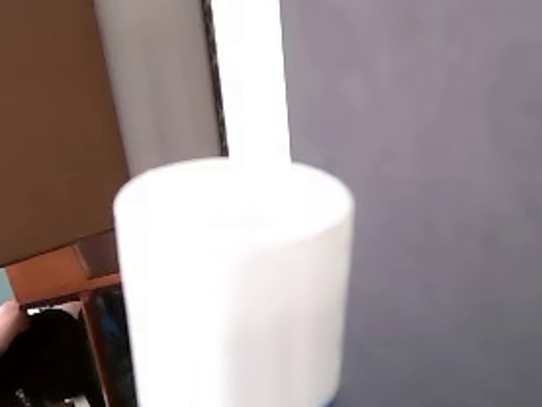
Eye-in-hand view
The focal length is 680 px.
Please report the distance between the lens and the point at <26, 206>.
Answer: ~24.0 in
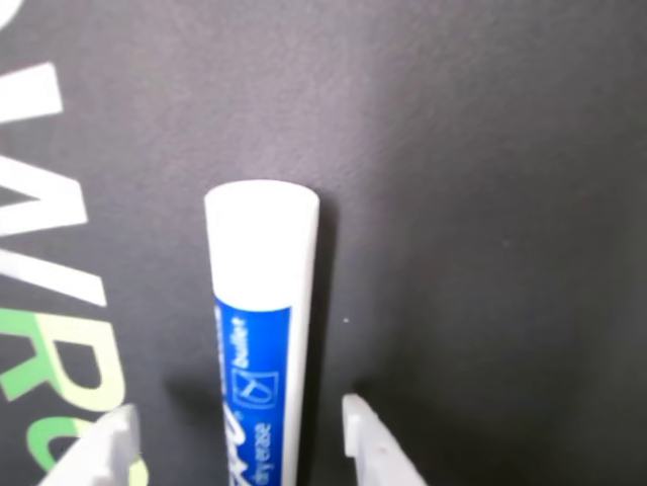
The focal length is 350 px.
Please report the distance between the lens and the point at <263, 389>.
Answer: ~2.6 in
